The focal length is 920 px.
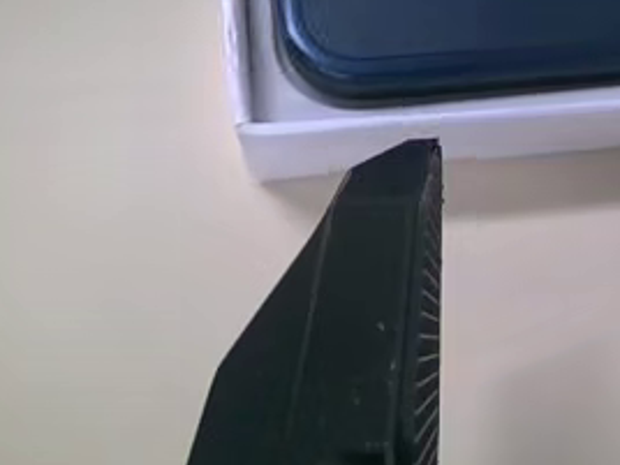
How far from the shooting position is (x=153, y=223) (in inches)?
5.58

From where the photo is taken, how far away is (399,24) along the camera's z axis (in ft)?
0.446

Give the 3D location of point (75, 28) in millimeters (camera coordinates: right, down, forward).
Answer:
(-38, -33, 152)

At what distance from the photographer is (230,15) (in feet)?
0.456

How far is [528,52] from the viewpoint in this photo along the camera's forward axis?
13.3 centimetres

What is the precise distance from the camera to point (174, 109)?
5.76 inches

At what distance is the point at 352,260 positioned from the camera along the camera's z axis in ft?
0.238

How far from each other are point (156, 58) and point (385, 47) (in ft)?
0.125

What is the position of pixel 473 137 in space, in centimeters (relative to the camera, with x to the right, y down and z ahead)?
(2.4, -1.4, 13.2)

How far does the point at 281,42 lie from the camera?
142mm

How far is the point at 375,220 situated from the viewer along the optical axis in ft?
0.250

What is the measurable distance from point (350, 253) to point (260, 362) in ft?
0.037

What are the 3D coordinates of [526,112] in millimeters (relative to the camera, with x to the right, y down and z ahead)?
(31, -17, 129)

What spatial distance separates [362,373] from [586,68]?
3.31 inches

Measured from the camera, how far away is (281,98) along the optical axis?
14.1 cm

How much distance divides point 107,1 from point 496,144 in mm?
68
